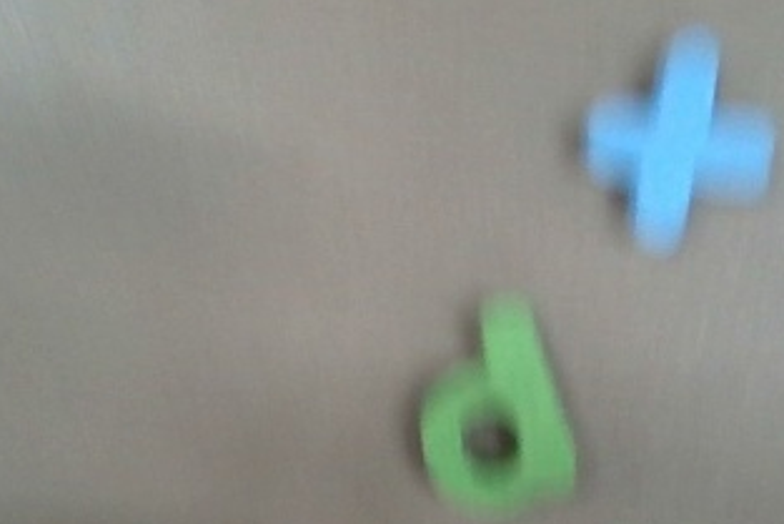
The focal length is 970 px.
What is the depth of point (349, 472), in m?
0.172
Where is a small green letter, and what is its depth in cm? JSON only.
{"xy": [499, 440], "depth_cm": 16.9}
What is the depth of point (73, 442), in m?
0.173
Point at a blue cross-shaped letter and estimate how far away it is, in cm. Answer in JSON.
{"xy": [665, 151], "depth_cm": 15.6}
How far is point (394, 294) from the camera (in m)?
0.167
